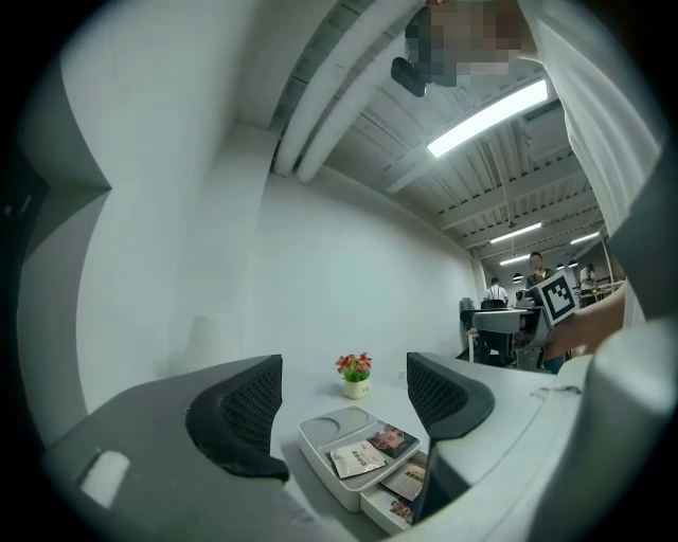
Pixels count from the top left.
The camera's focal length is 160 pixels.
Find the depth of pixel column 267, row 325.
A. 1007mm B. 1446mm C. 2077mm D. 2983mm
A
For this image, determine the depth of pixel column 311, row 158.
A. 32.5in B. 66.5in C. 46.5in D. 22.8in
C
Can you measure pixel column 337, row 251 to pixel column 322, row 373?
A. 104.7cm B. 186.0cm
A
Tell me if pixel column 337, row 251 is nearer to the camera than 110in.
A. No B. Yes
B
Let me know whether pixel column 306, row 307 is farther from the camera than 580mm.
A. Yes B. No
A
